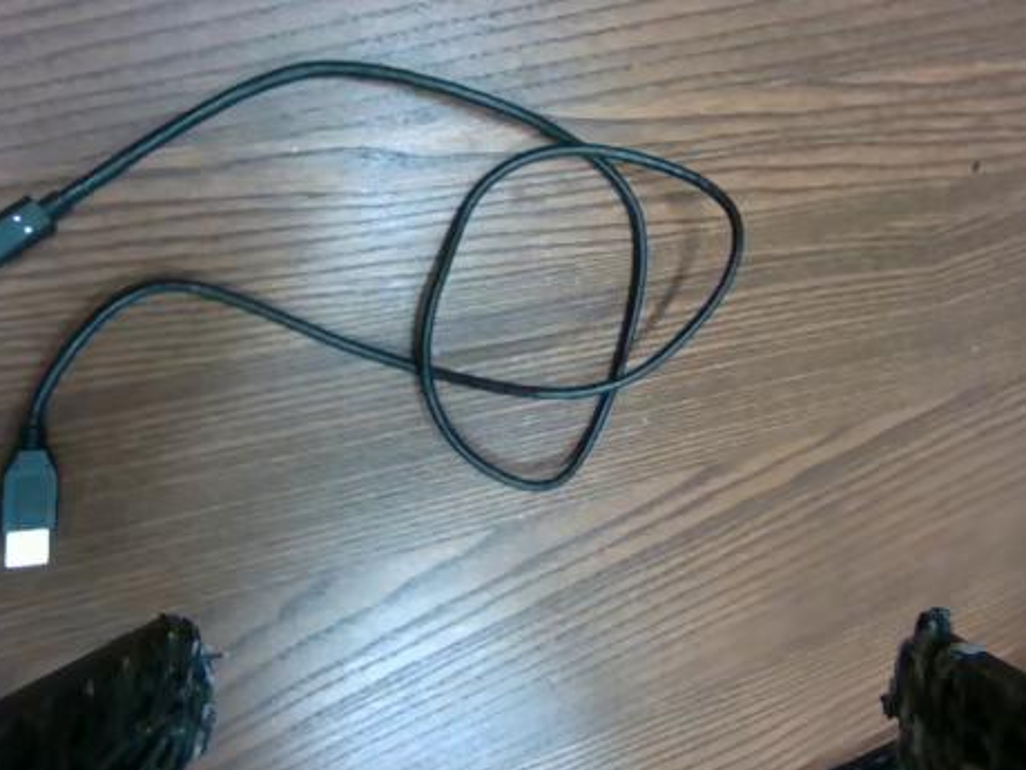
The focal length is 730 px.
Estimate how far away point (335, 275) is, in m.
0.265
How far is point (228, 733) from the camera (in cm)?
28.7
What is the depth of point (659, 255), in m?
0.308
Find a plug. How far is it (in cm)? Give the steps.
Location: (30, 478)
Opposite edges: (30, 449), (30, 565)
Apparent size = 565 - 449 = 116 px
True size ≈ 4.0 cm
Depth = focal length * true size / apparent size = 730 * 4.0 / 116 = 25.2 cm
